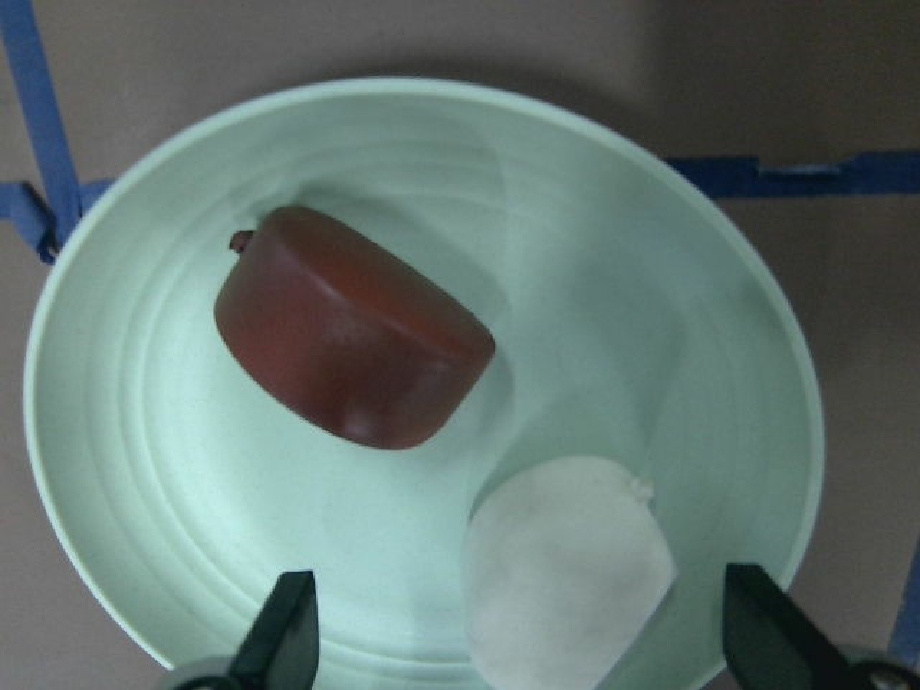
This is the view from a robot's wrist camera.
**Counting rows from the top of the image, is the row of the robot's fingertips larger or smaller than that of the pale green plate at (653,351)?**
larger

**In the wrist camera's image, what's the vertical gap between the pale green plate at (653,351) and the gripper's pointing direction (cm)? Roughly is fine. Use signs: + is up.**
6

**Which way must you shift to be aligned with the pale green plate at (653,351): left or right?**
right

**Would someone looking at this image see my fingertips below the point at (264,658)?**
no

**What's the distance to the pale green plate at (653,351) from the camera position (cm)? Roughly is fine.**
17

